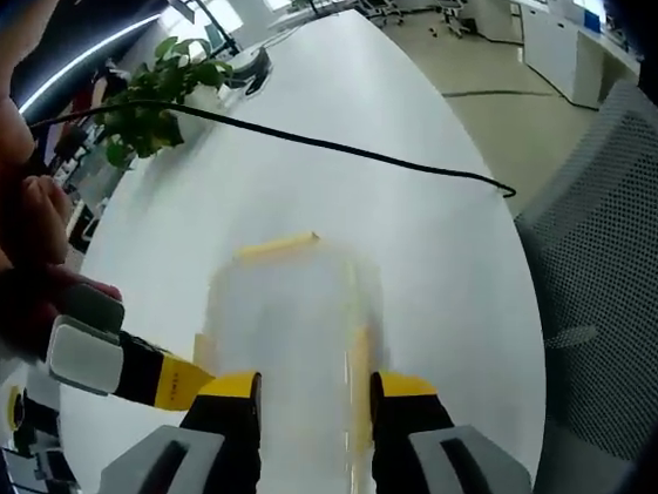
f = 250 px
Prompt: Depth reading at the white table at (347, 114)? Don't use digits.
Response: Thirty-four centimetres.

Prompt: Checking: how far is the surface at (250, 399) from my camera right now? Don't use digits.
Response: Eight centimetres.

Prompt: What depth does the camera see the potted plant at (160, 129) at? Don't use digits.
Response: Forty-two centimetres.

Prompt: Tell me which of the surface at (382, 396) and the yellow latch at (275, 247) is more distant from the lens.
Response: The yellow latch at (275, 247).

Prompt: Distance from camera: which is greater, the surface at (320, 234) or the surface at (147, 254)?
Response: The surface at (147, 254).

